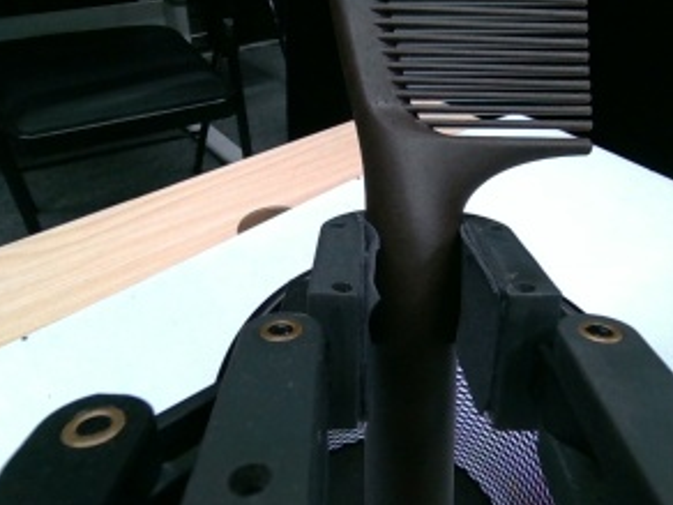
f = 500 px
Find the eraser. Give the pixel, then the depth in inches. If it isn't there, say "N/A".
N/A

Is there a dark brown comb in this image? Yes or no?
Yes

